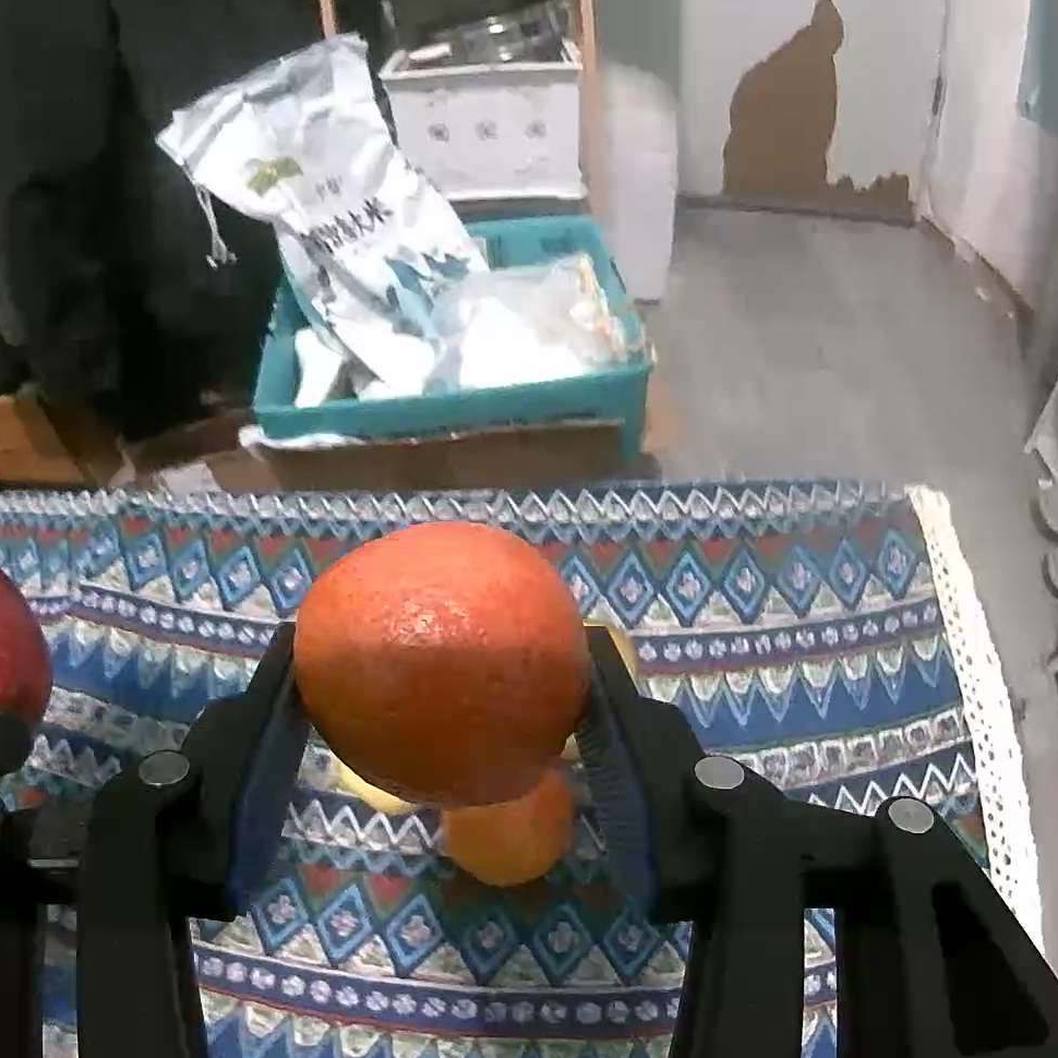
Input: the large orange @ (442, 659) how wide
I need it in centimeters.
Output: Close to 4.3 centimeters.
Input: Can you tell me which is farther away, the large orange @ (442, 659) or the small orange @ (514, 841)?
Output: The small orange, I'd say.
